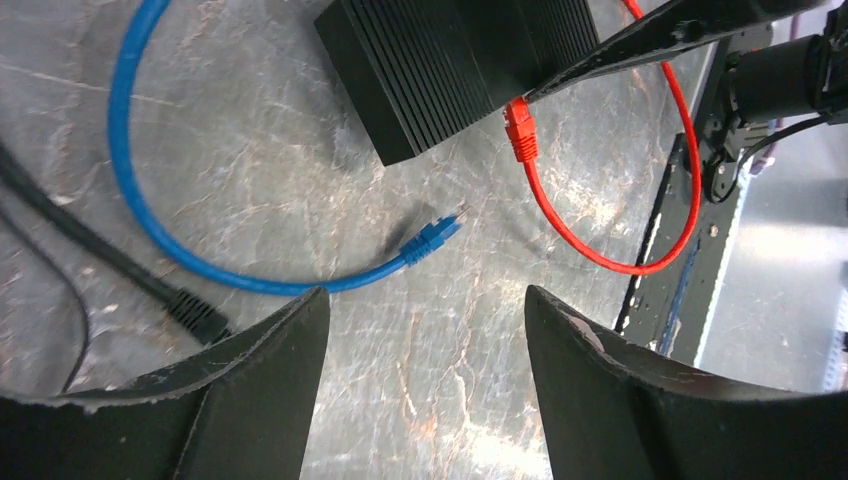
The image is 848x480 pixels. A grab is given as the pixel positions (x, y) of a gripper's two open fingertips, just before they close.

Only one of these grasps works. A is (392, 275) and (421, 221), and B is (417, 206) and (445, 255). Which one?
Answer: B

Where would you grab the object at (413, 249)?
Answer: [[395, 220], [419, 275]]

